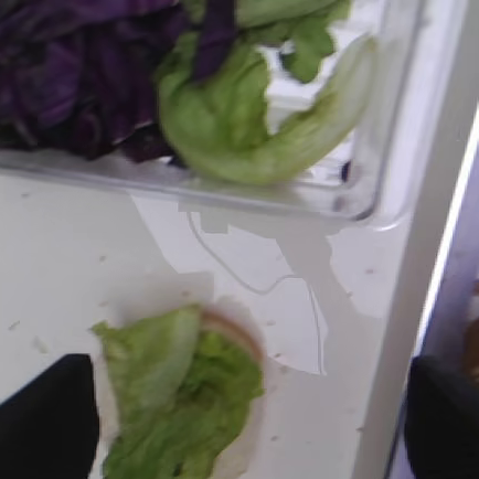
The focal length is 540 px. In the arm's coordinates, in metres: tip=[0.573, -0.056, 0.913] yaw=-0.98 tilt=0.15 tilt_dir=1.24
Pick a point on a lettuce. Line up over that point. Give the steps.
Lettuce: at (213, 121)
Going straight down, the gripper lands at: (277, 245)
Gap right in the picture ≈ -0.028 m
Gap up in the picture ≈ 0.056 m
Picture right, in the arm's axes = (cos(yaw), sin(yaw)) = (cos(-0.98), sin(-0.98)) = (0.557, -0.830)
Picture up, in the arm's axes = (-sin(yaw), cos(yaw)) = (0.830, 0.557)
Move = gap right × picture right + gap up × picture up = -0.028 × (0.557, -0.830) + 0.056 × (0.830, 0.557) = (0.031, 0.054) m
Goal = tip + move = (0.573, -0.056) + (0.031, 0.054) = (0.604, -0.002) m
Length of the move = √(0.031² + 0.054²) = 0.062 m
Lined up already (within 0.02 m)? 0.062 ≥ 0.02, so no
